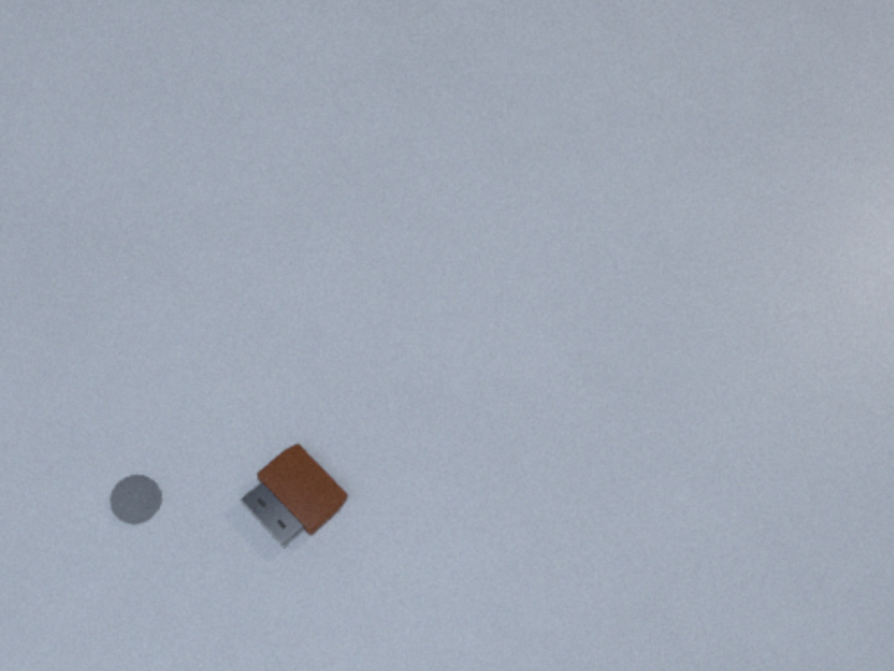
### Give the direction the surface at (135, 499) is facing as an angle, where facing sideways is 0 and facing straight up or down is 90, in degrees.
~90°.

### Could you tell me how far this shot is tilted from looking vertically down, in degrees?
~29°.

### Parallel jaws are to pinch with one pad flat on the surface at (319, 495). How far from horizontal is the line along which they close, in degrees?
~90°.

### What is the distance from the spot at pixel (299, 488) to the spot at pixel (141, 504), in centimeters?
~6 centimeters.

